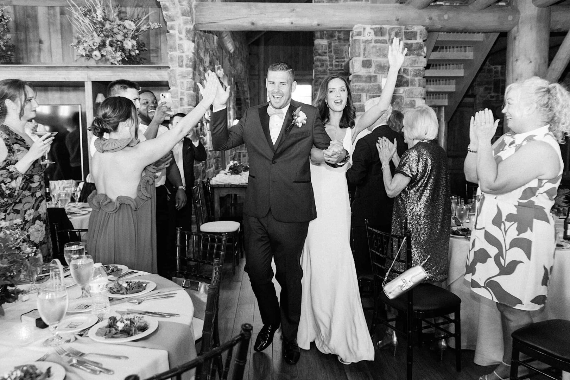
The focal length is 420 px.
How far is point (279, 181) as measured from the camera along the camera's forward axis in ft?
7.72

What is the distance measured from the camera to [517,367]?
186 cm

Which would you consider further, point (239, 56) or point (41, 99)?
point (239, 56)

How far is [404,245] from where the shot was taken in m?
2.32

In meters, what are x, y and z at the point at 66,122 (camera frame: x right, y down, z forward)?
(-2.96, -0.91, 5.67)

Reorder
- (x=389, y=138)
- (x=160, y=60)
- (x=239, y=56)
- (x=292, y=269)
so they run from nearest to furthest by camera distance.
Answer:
1. (x=292, y=269)
2. (x=389, y=138)
3. (x=160, y=60)
4. (x=239, y=56)

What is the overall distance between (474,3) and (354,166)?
3.22 metres

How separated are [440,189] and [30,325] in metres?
2.17

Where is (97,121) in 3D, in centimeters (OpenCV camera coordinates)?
(-98, -36, 220)

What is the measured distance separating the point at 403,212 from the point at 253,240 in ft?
3.13

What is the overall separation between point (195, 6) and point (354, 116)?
3107 millimetres

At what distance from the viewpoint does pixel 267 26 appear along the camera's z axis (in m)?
4.90

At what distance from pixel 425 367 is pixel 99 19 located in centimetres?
482

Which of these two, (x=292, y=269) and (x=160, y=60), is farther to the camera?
(x=160, y=60)

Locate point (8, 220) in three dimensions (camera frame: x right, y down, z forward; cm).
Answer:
(-156, 17, 236)

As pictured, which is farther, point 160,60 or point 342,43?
point 342,43

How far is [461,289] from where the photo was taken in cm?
267

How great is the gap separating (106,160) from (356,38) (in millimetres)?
3685

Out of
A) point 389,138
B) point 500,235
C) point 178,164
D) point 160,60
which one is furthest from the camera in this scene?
point 160,60

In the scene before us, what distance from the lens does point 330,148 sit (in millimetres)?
2195

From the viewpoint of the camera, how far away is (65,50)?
5.58 meters

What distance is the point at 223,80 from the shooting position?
24.4 ft

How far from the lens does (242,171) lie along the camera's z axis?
6312 mm
